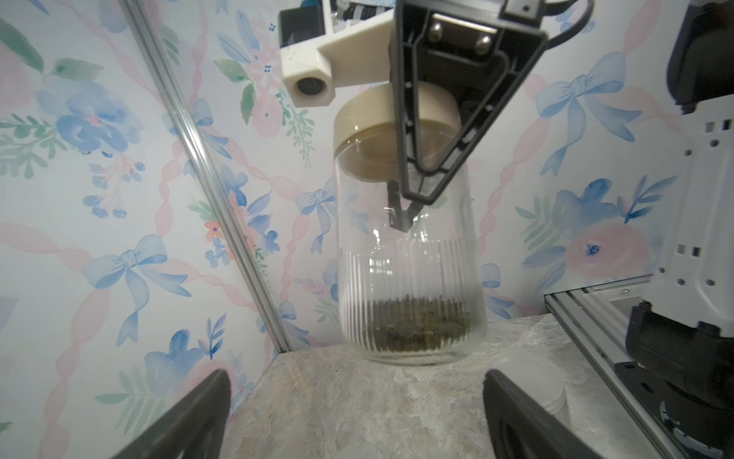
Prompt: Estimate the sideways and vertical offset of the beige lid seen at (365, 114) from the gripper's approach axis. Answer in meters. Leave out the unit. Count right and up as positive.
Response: (0.002, 0.079)

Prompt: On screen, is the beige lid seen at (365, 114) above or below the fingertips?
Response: above

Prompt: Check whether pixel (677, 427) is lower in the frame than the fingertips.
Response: yes

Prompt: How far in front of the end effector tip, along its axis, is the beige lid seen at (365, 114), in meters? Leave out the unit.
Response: 0.090

